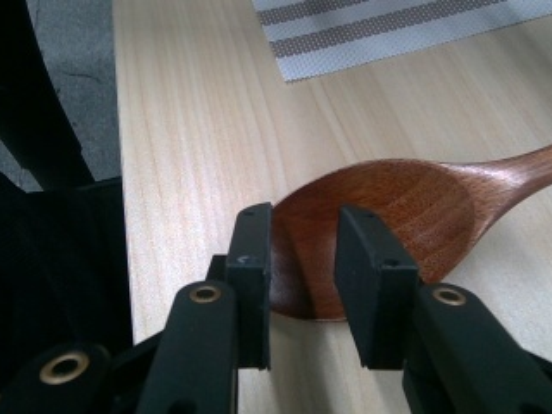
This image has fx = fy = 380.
Prompt: If you measured from the camera, would the surface at (421, 330) or the surface at (492, 100) be closer?
Options: the surface at (421, 330) | the surface at (492, 100)
Response: the surface at (421, 330)

Prompt: Find the distance between the surface at (397, 359) and the camera.
Options: 4.4 cm | 2.6 cm | 12.0 cm | 7.2 cm
Response: 7.2 cm

Prompt: I want to know how far the surface at (428, 144) is from the camera.
Options: 13.7 cm | 6.8 cm
Response: 13.7 cm

Prompt: Report the depth value at the surface at (7, 366).
Options: 4.1 cm | 18.1 cm | 8.6 cm | 38.1 cm
Response: 18.1 cm

Prompt: Looking at this photo, what's the depth of the surface at (216, 351)?
Options: 1.6 cm | 9.9 cm | 2.9 cm | 5.4 cm
Response: 5.4 cm

